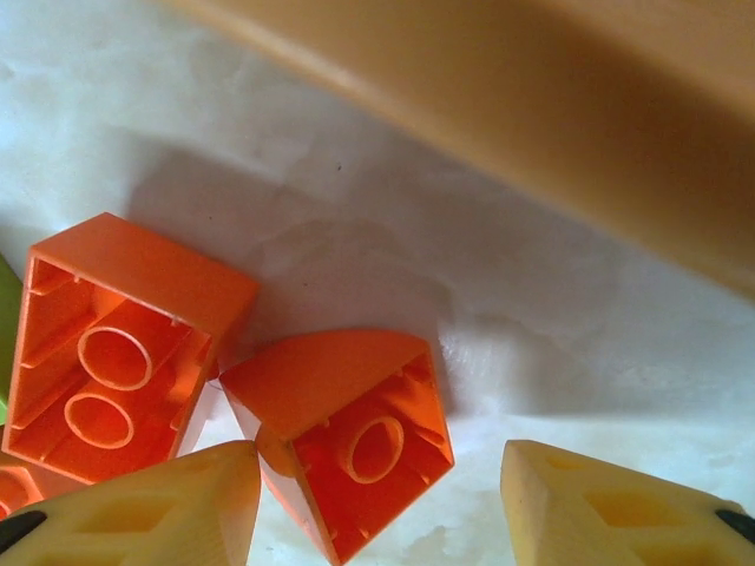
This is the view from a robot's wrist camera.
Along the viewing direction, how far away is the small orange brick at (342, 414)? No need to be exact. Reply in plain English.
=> That's 0.08 m.
